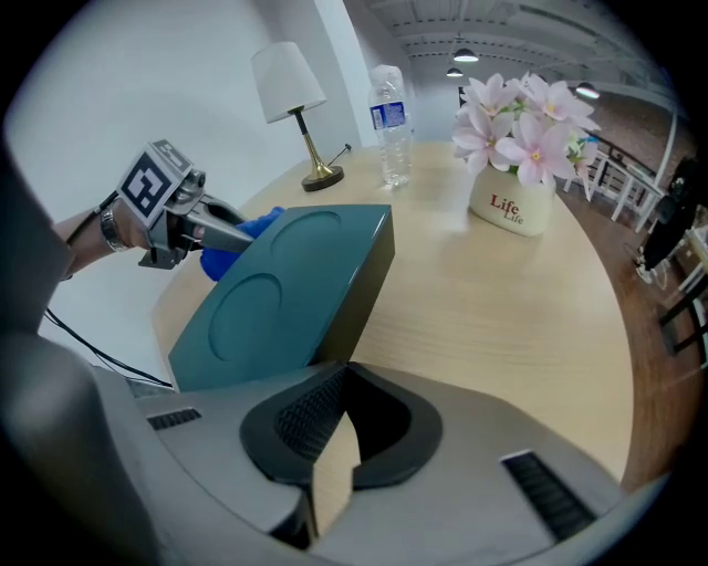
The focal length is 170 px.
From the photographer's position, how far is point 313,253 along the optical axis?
143 millimetres

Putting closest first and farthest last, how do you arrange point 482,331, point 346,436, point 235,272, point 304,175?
point 346,436, point 482,331, point 235,272, point 304,175

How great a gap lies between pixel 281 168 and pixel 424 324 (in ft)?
3.125

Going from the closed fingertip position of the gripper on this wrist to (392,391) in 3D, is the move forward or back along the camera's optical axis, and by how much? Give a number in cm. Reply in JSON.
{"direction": "back", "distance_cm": 3.9}

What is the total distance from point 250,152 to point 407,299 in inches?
34.22

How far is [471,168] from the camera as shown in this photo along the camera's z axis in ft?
0.408

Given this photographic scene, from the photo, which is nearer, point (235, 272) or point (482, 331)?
point (482, 331)

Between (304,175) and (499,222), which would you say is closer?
(499,222)

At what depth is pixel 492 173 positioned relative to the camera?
0.155 metres

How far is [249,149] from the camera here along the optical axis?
556 millimetres

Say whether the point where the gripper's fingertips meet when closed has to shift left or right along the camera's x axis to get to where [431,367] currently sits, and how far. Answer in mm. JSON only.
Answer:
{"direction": "right", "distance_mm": 75}

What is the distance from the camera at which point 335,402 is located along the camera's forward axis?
0.282 feet

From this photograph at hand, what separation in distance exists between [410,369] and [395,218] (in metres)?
0.219

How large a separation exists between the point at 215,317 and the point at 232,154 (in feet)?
2.475

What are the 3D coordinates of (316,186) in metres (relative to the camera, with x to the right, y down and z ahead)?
(-0.093, -0.259, 0.419)

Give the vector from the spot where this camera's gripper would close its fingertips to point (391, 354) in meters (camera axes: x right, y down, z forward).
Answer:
(0.043, 0.013, 0.033)

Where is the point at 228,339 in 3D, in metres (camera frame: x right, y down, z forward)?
(-0.104, 0.050, 0.119)

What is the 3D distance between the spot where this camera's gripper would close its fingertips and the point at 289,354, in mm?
36

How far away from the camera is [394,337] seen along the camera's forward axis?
14.8cm

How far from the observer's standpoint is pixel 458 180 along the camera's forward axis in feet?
0.942

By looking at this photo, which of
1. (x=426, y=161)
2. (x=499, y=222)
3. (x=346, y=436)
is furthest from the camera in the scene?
(x=426, y=161)

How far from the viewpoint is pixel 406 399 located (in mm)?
60

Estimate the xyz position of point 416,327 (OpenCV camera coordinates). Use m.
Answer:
(0.062, 0.044, 0.148)

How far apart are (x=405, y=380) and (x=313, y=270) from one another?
0.101 meters

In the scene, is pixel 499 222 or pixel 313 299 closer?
pixel 313 299

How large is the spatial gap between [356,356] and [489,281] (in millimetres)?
160

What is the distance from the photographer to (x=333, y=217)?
172 mm
